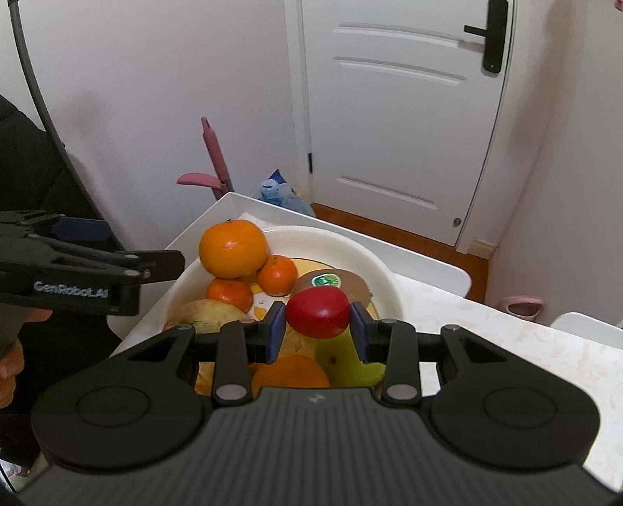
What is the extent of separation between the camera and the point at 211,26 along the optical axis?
0.649m

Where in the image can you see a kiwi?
(331,281)

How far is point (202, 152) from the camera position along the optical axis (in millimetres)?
840

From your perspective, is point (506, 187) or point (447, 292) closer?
point (447, 292)

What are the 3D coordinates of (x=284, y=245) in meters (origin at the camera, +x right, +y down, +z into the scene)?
(-0.030, 0.006, 0.282)

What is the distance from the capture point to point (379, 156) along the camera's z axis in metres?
1.177

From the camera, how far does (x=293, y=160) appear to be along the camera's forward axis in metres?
1.349

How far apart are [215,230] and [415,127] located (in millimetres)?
1000

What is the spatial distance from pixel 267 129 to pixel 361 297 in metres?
1.021

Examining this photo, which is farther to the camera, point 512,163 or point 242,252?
point 512,163

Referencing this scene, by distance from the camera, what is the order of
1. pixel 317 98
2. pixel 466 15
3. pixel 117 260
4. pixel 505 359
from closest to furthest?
pixel 505 359 < pixel 117 260 < pixel 466 15 < pixel 317 98

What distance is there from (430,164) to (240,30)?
34.18 inches

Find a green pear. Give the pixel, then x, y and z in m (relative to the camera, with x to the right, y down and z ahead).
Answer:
[343,360], at (0.018, 0.078, 0.174)

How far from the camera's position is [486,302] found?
1031 mm

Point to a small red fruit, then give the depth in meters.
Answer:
(318, 311), 0.129 meters

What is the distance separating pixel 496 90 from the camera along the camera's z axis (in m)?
0.744

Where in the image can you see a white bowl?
[374,269]

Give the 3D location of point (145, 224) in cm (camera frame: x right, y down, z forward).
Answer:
(-48.2, -4.2, 72.1)

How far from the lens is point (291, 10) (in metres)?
0.866

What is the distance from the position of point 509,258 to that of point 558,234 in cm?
40.6

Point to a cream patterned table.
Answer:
[506, 339]

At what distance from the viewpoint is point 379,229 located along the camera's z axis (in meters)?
1.400
